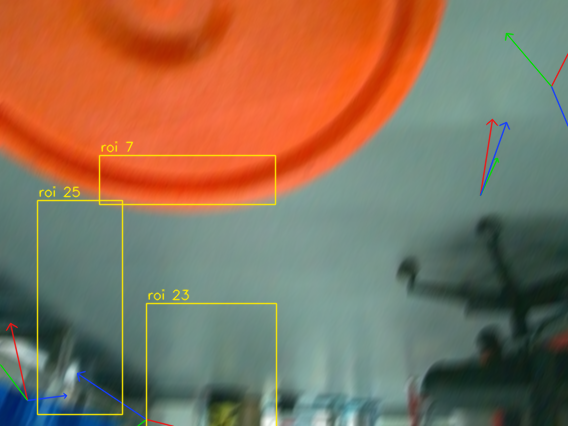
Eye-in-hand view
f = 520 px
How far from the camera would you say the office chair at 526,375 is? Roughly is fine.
Approx. 137 cm.

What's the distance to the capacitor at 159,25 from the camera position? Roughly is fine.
Approx. 8 cm.

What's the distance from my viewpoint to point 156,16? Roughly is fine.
Approx. 8 cm.

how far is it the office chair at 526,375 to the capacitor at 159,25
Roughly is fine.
Approx. 150 cm.

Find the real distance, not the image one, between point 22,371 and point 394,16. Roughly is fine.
Approx. 219 cm.

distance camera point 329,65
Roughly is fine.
Approx. 9 cm.

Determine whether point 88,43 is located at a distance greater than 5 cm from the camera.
Yes.

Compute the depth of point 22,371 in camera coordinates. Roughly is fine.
Approx. 194 cm.

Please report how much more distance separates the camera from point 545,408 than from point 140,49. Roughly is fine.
Approx. 122 cm.

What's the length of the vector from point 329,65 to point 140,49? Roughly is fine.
Approx. 3 cm.

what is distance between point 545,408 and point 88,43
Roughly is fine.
Approx. 147 cm.

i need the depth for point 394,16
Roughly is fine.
Approx. 8 cm.

